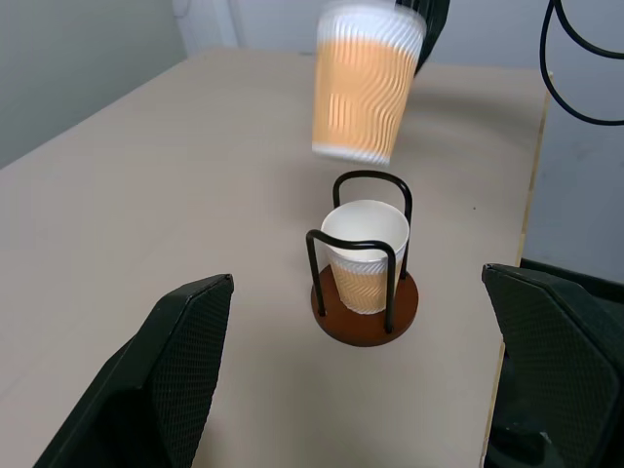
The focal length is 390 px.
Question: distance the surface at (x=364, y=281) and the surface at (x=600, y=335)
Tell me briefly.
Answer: Straight line: 9.7 in.

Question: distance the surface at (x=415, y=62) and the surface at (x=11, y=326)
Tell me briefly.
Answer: Straight line: 17.9 in.

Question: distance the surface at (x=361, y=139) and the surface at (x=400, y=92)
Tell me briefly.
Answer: Straight line: 1.6 in.

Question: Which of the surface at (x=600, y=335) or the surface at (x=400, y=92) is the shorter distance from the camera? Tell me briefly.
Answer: The surface at (x=600, y=335) is closest.

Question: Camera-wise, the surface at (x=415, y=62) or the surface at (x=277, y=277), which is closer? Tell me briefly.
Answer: The nearer one is the surface at (x=415, y=62).

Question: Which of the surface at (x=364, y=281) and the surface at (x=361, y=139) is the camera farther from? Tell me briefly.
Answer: My answer is the surface at (x=364, y=281).

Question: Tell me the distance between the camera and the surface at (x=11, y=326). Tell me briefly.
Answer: 15.4 in, roughly.

